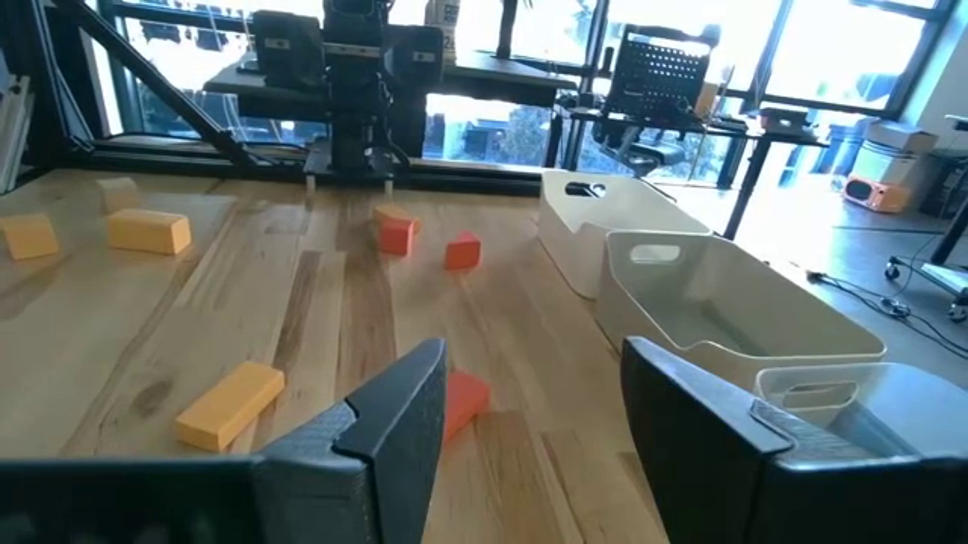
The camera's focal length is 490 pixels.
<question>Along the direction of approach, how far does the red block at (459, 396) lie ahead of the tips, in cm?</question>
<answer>18.0 cm along the approach axis.</answer>
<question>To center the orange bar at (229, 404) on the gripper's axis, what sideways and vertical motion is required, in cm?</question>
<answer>You'd move 16.7 cm left and 11.8 cm down.</answer>
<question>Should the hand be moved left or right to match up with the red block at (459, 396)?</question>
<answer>Left.</answer>
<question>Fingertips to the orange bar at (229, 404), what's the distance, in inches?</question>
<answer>About 9.9 in straight-line.</answer>
